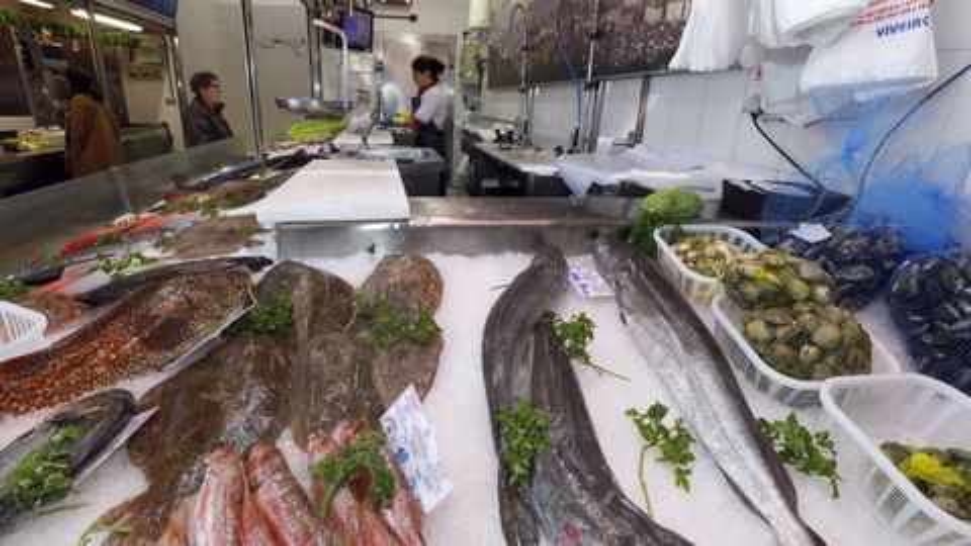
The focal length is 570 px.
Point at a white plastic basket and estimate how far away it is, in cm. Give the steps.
Position in the image: (769, 373)
Edges: (715, 336), (899, 373)
Apparent span = √((899 - 715)² + (373 - 336)²) = 188 px
Actual span ≈ 27.2 cm
Distance from the camera = focal length × actual span / apparent span = 570 × 27.2 / 188 = 82.5 cm
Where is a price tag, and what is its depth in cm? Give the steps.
Position in the image: (417, 449)
Edges: (399, 397), (435, 506)
Apparent span = √((435 - 399)² + (506 - 397)²) = 115 px
Actual span ≈ 12.8 cm
Distance from the camera = focal length × actual span / apparent span = 570 × 12.8 / 115 = 63.4 cm
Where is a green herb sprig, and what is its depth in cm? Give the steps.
Position in the image: (666, 445)
Edges: (652, 405), (674, 484)
Apparent span = √((674 - 652)² + (484 - 405)²) = 82 px
Actual span ≈ 10.2 cm
Distance from the camera = focal length × actual span / apparent span = 570 × 10.2 / 82 = 70.9 cm
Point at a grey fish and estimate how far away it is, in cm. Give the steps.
Position in the image: (166, 271)
Edges: (75, 298), (270, 259)
Apparent span = √((270 - 75)² + (298 - 259)²) = 199 px
Actual span ≈ 30.7 cm
Distance from the camera = focal length × actual span / apparent span = 570 × 30.7 / 199 = 87.9 cm
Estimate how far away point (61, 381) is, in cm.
73.8
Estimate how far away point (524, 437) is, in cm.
64.8
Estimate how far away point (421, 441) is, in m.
0.627
